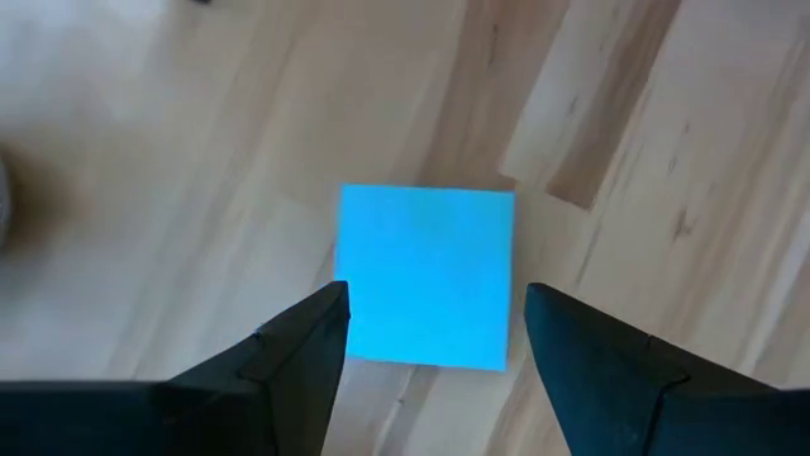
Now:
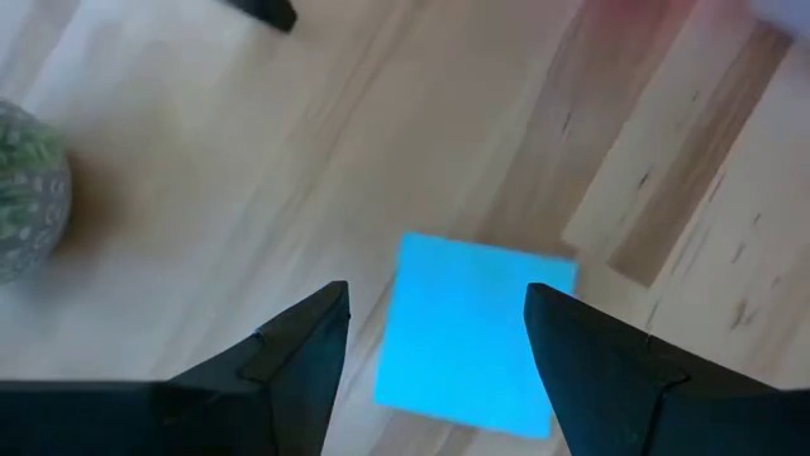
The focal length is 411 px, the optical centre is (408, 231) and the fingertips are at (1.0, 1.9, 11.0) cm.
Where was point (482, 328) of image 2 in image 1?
[431, 268]
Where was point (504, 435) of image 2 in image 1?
[462, 369]
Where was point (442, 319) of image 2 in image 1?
[391, 265]
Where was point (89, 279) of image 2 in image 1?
[41, 274]
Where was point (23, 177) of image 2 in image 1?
out of view
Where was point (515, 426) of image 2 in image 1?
[474, 363]
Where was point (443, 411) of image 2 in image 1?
[406, 357]
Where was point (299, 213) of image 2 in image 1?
[241, 180]
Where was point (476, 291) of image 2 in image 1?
[421, 233]
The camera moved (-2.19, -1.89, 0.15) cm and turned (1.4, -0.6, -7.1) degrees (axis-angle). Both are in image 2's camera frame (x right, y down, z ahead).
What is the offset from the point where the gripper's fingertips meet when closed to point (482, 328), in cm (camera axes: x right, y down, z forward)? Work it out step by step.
In image 1: (431, 268)
Lens distortion: small
Without the rotation = (431, 268) rotated by (-1.4, 0.6, 7.1) degrees = (430, 281)
Parallax in x = 430 − 482 = -52 px
Pixels from centre = 430 − 408 = 22 px
Depth = (focal length × move right − pixels from centre × move ahead) ÷ parallax = (411 × (-2.19) − 22 × 0.15) ÷ (-52) = (-900.09 − 3.3) ÷ (-52) = -903.39 ÷ (-52) = 17.4 cm
Right of the camera = (x − centre x) × depth ÷ focal length = (482 − 408) × 17.4 ÷ 411 = 3.1 cm
Down from the camera = (y − centre y) × depth ÷ focal length = (328 − 231) × 17.4 ÷ 411 = 4.1 cm
From the fingertips = (right, down, depth) − fingertips = (3.1, 4.1, 17.4) − (1.0, 1.9, 11.0) = (2.1, 2.2, 6.4) cm
Would the fingertips close on that exact spot? no
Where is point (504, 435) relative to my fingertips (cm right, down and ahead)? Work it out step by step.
In image 1: (462, 369)
Lens distortion: small
Without the rotation = (462, 369) rotated by (-1.4, 0.6, 7.1) degrees = (449, 386)
Parallax in x = 449 − 504 = -55 px
Pixels from centre = 449 − 408 = 41 px
Depth = (focal length × move right − pixels from centre × move ahead) ÷ parallax = (411 × (-2.19) − 41 × 0.15) ÷ (-55) = (-900.09 − 6.15) ÷ (-55) = -906.24 ÷ (-55) = 16.5 cm
Right of the camera = (x − centre x) × depth ÷ focal length = (504 − 408) × 16.5 ÷ 411 = 3.9 cm
Down from the camera = (y − centre y) × depth ÷ focal length = (435 − 231) × 16.5 ÷ 411 = 8.2 cm
From the fingertips = (right, down, depth) − fingertips = (3.9, 8.2, 16.5) − (1.0, 1.9, 11.0) = (2.9, 6.3, 5.5) cm
Would the fingertips close on that exact spot? no
